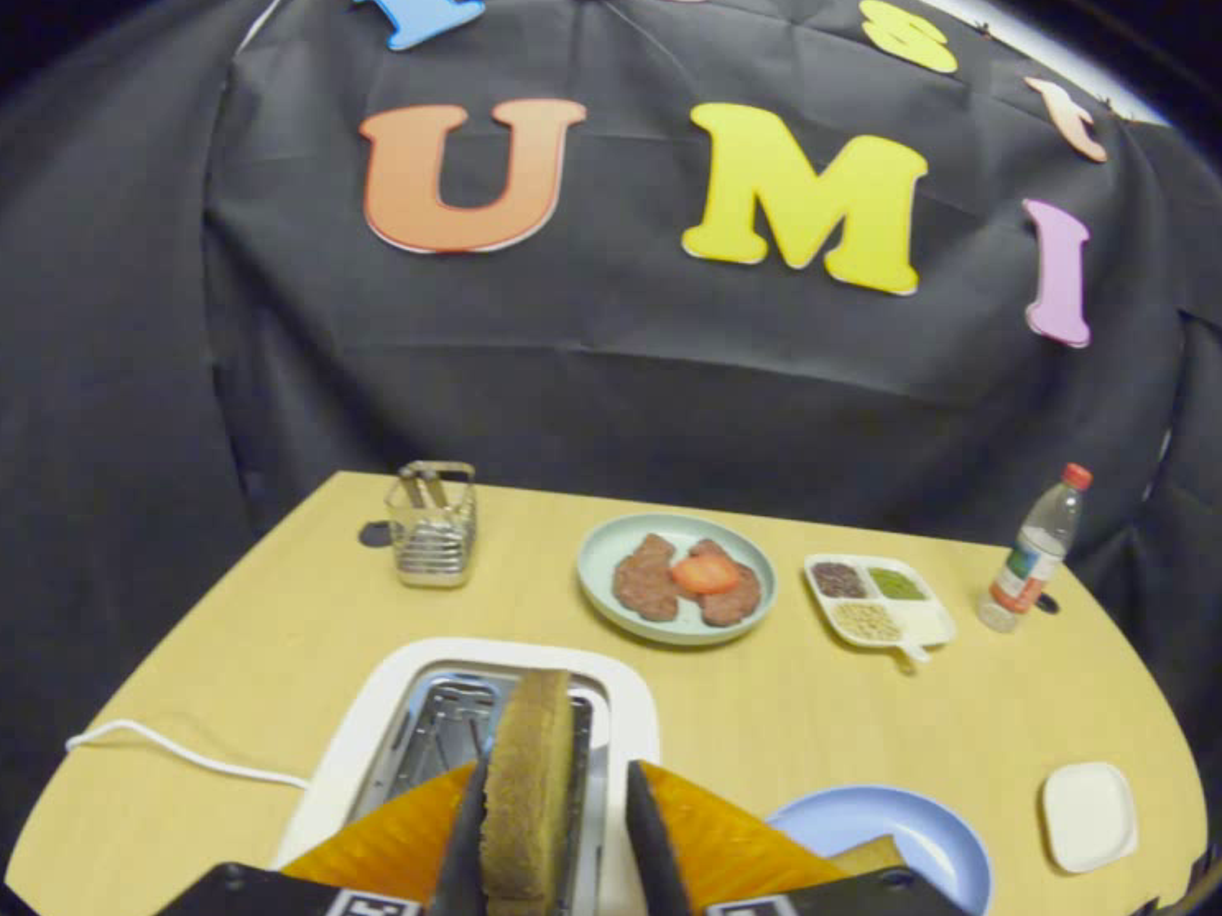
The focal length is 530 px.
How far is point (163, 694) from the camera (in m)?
0.337
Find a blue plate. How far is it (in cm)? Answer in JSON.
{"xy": [911, 832], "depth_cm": 25.4}
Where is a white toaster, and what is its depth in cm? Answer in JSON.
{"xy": [634, 709], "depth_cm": 19.5}
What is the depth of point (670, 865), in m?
0.082
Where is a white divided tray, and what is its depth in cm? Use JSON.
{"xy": [933, 627], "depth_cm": 46.2}
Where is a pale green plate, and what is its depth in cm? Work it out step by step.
Pixel: (604, 579)
Endpoints: (581, 580), (777, 580)
Size in the image = 777 − 581 = 196 px
Physical size ≈ 20.1 cm
Depth = focal length × physical size / size in the image = 530 × 20.1 / 196 = 54.4 cm
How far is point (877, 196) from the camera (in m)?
0.507
